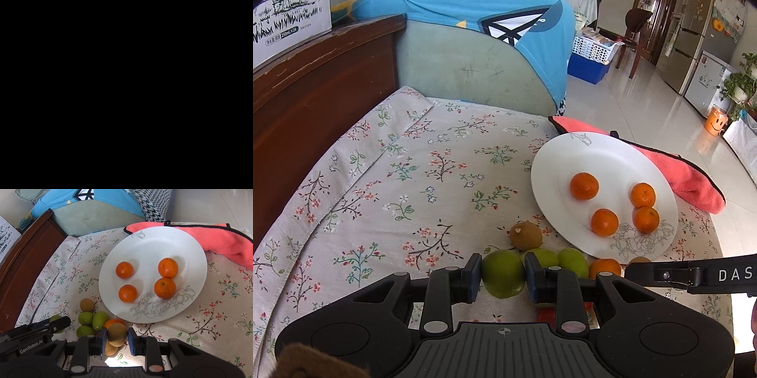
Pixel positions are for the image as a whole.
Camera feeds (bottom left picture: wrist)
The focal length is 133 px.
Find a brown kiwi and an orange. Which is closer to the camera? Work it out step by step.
Brown kiwi: at (117, 334), depth ~ 13.5 cm
Orange: at (164, 288), depth ~ 17.5 cm
Depths: 13.5 < 17.5
Answer: brown kiwi
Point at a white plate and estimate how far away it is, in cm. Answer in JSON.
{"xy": [189, 254], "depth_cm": 19.2}
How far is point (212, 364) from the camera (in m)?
0.05
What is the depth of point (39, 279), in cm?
38.6
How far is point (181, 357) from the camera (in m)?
0.06
